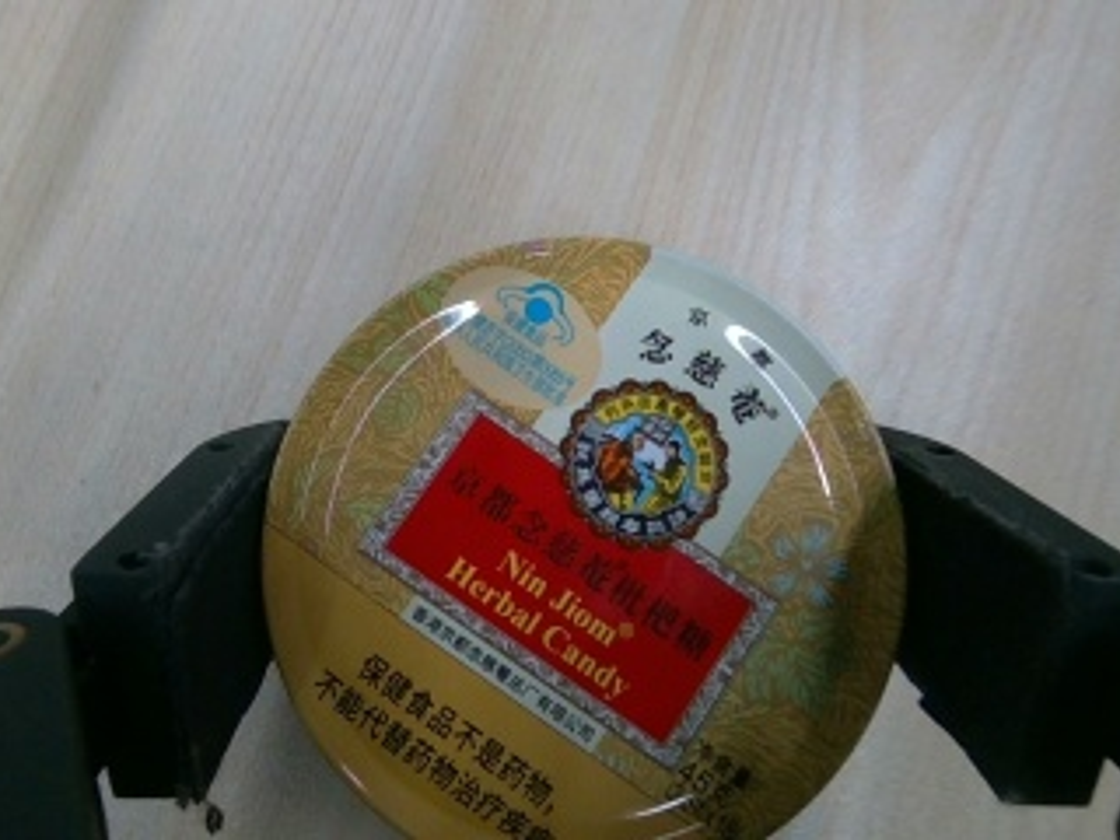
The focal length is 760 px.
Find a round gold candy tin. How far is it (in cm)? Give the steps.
Pixel: (586, 530)
Endpoints: (267, 539), (897, 539)
Span in the image = 897 - 267 = 630 px
Real span ≈ 6.6 cm
Distance = focal length × real span / span in the image = 760 × 6.6 / 630 = 8.0 cm
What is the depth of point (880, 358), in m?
0.11
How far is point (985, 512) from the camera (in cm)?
7.4
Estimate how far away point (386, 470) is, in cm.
7.8
